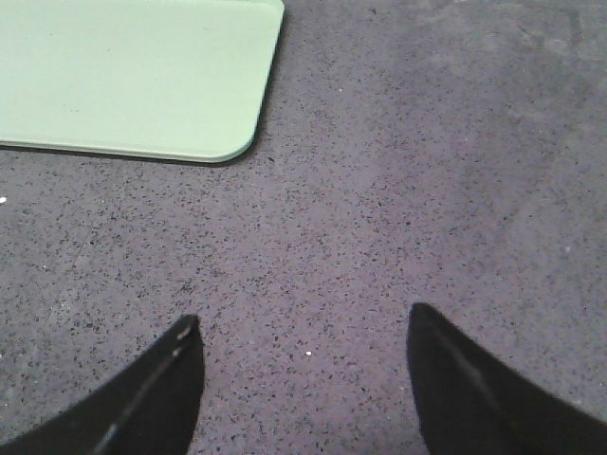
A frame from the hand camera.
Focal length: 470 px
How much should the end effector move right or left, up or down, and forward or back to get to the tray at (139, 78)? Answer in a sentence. Shift 16.1cm left, 3.7cm up and 37.4cm forward.
